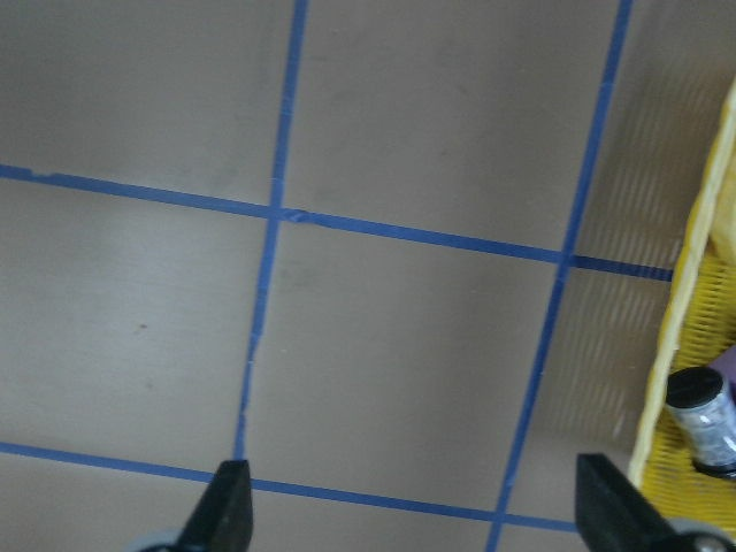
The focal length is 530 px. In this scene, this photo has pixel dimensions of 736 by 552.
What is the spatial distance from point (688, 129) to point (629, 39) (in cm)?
8.4

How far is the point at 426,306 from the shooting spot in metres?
0.441

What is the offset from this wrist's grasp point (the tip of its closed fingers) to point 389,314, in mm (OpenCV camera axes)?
(4, -26, 282)

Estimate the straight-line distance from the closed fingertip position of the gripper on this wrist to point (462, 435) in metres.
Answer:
0.322

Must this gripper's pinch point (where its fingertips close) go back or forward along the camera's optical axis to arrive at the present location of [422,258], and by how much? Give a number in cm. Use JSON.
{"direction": "forward", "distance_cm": 27.3}

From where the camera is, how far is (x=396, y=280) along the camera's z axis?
17.17 inches

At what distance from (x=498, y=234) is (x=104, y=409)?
36.3 centimetres

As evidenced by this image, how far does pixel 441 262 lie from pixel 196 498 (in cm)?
30.0

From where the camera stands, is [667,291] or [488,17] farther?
[667,291]

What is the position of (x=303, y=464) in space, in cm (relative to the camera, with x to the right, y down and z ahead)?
(-5.9, 16.5, 46.9)

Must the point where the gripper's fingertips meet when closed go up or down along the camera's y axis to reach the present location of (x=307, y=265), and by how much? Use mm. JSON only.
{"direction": "up", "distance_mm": 67}

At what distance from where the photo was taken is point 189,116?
40.8 centimetres

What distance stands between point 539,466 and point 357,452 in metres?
0.162

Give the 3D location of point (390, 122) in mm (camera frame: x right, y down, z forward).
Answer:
(15, -118, 411)

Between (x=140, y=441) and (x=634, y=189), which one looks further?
(x=140, y=441)

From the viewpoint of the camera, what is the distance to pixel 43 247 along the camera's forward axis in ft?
1.403

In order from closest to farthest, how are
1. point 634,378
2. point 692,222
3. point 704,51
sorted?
point 692,222 → point 704,51 → point 634,378

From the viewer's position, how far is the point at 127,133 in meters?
0.411

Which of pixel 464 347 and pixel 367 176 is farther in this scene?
pixel 464 347

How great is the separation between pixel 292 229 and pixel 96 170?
0.520 feet

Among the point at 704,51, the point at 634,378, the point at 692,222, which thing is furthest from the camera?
the point at 634,378

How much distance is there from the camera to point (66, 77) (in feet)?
1.317

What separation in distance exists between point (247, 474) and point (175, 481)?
0.380 metres

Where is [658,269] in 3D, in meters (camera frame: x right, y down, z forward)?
(0.235, -0.005, 0.437)

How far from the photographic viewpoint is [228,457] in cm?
46.7

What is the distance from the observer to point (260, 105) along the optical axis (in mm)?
407

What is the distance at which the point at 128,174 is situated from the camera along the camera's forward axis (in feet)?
1.368
